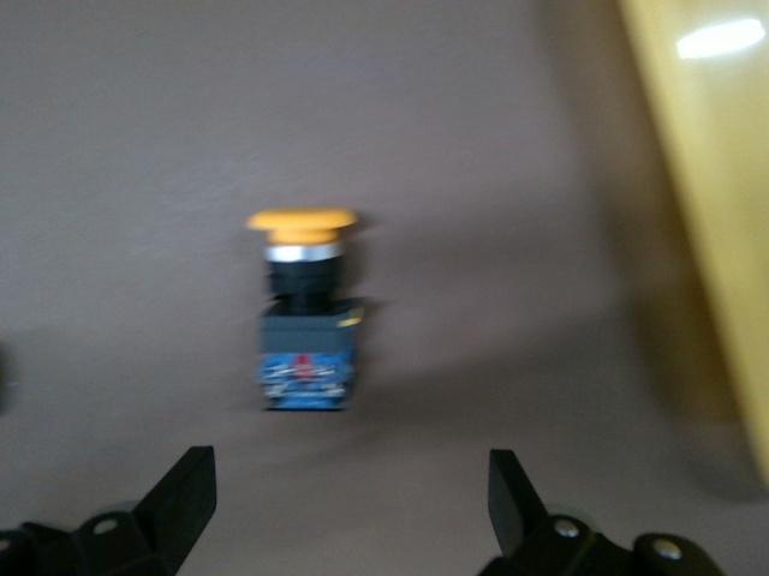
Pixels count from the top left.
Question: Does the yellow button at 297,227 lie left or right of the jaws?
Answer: left

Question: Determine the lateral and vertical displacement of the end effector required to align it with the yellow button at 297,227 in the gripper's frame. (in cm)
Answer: 2.4 centimeters left; 8.2 centimeters up

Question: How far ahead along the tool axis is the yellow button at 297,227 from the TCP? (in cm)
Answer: 2.6 centimeters

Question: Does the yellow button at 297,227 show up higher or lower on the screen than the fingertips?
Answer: higher

